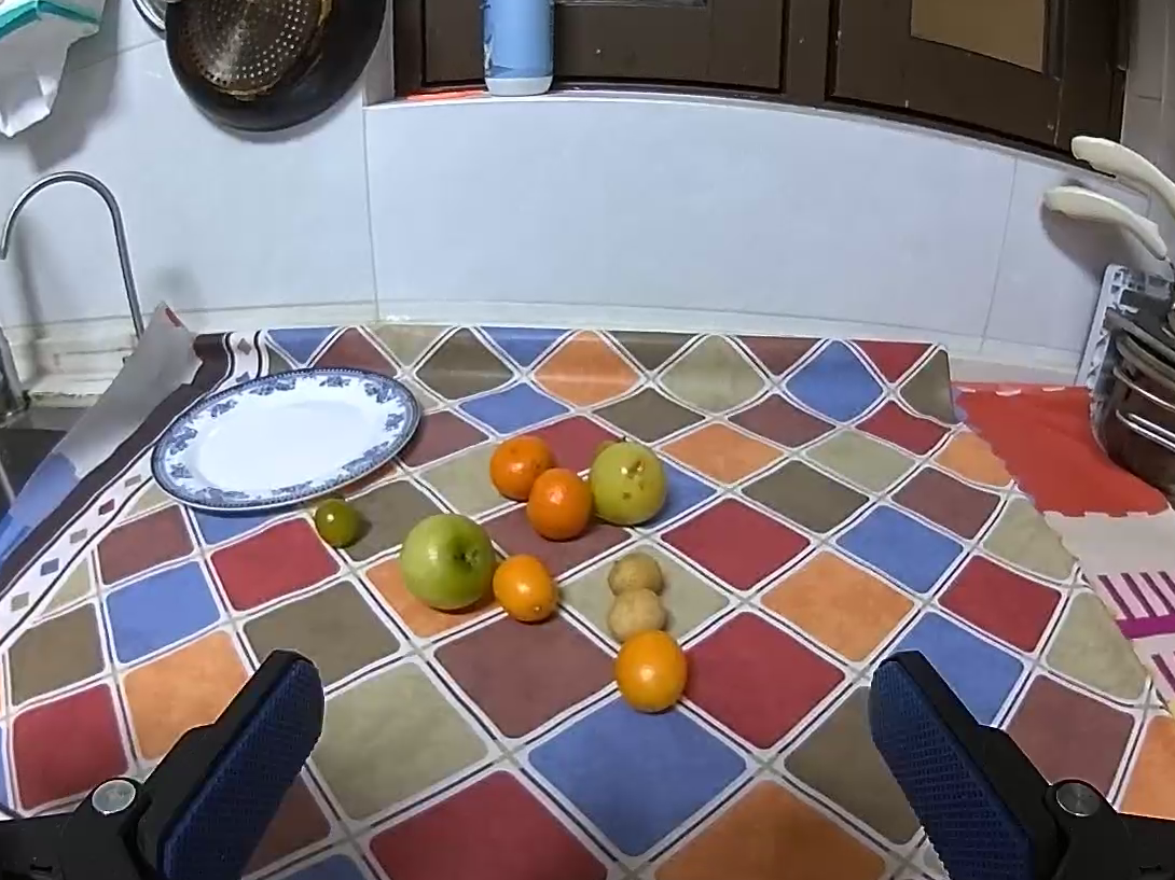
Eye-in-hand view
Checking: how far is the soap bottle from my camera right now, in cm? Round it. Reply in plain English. Roughly 45 cm from the viewpoint.
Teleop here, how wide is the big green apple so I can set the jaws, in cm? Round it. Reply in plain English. 5 cm, roughly.
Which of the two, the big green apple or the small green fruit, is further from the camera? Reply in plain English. I'd go with the small green fruit.
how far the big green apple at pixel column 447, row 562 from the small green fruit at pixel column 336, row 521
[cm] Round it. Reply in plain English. The distance is about 10 cm.
